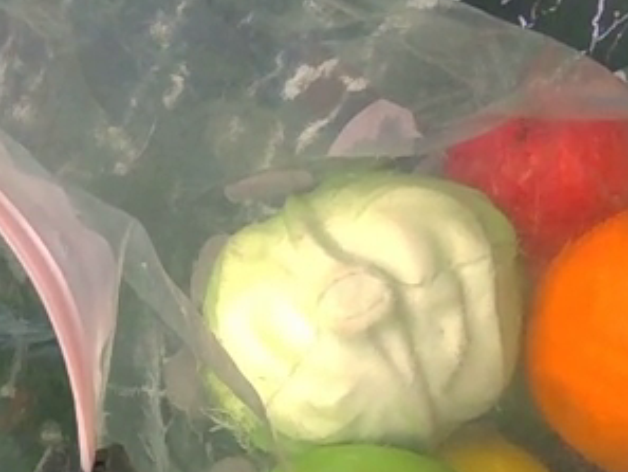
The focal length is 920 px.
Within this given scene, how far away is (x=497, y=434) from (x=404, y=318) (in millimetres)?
49

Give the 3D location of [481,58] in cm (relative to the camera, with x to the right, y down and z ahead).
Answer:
(6.4, -7.0, 40.5)

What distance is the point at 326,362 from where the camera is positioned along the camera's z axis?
0.843 ft

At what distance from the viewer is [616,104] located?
0.368 metres

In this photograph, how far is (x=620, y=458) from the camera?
0.935ft

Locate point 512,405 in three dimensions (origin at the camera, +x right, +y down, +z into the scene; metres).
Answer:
(0.057, 0.050, 0.285)

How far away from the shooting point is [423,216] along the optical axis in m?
0.276

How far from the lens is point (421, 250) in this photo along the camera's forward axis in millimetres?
271

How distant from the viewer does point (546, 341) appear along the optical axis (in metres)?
0.286

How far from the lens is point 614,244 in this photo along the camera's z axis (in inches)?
11.43

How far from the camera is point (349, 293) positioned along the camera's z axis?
26.2 centimetres

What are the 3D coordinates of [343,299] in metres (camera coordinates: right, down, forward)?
(0.007, 0.018, 0.261)

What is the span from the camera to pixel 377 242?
0.270 meters

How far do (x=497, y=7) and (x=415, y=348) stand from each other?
0.674 ft
